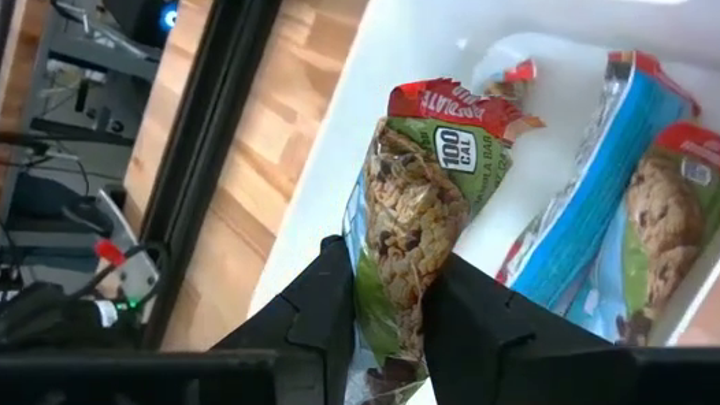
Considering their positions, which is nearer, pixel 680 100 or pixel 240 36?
pixel 680 100

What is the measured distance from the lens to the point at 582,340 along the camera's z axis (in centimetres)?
6.3

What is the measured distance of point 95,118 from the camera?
7.883ft

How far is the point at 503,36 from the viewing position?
19.0 cm

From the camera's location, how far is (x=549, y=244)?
0.163 metres

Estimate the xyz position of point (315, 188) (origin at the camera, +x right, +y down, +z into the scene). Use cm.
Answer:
(-1.9, -0.6, 18.6)

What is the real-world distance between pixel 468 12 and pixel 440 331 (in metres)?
0.143

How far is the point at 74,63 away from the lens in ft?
4.105

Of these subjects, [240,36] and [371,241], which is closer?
[371,241]

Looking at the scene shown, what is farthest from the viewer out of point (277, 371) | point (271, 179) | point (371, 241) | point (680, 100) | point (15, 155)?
point (15, 155)

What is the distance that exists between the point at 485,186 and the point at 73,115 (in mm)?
3519

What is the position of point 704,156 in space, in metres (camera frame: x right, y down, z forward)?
(0.109, -0.015, 0.141)

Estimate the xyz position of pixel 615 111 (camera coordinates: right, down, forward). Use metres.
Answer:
(0.088, -0.032, 0.154)

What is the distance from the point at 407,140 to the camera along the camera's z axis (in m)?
0.089

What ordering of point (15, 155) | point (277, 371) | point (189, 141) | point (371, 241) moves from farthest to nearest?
point (15, 155)
point (189, 141)
point (371, 241)
point (277, 371)

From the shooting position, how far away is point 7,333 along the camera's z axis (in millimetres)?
327

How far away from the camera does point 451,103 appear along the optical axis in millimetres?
92

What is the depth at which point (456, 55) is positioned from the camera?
194 mm

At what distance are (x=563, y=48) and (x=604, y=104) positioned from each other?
37 millimetres

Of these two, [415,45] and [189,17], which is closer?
[415,45]

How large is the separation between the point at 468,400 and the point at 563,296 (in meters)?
0.111

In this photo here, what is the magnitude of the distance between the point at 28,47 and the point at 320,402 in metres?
1.342

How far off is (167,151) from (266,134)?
12.6 centimetres
